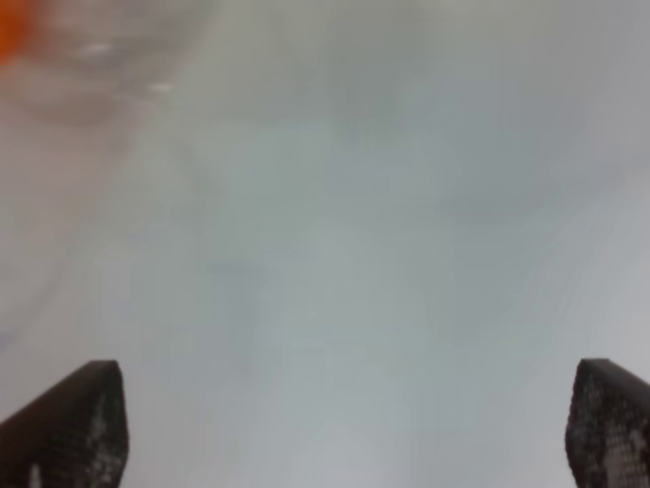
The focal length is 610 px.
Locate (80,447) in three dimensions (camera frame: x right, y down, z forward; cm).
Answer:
(-4.0, 3.3, 10.1)

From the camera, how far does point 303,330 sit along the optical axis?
288mm

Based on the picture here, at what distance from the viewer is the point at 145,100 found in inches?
10.88

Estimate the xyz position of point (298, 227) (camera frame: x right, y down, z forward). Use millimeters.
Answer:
(-11, -9, 277)

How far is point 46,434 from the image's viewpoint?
0.091 metres

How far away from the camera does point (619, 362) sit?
26.8cm

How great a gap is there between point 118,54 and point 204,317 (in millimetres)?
126

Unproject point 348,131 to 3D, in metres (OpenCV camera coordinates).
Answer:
(0.011, -0.050, 0.263)

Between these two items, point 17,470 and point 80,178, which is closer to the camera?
point 17,470

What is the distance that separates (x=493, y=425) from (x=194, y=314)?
0.488ft

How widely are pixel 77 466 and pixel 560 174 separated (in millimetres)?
216

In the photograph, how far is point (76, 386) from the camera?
10.4 centimetres

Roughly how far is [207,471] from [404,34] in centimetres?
22.9

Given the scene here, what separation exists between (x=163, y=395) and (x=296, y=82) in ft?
0.544

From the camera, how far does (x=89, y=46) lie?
0.275 m

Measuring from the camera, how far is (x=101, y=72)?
0.908 ft

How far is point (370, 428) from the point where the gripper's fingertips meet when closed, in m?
0.184

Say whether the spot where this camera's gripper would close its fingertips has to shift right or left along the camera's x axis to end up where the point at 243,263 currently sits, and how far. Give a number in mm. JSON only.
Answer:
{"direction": "left", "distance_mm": 42}

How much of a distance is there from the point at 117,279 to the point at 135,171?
54mm

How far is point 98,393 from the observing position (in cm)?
10.7

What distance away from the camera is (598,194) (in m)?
0.253

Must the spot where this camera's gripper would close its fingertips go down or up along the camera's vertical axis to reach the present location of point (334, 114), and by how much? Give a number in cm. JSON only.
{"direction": "up", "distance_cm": 8.8}

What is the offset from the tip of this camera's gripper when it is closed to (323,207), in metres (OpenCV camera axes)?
(-0.004, -0.049, 0.153)

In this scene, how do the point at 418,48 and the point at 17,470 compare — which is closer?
the point at 17,470
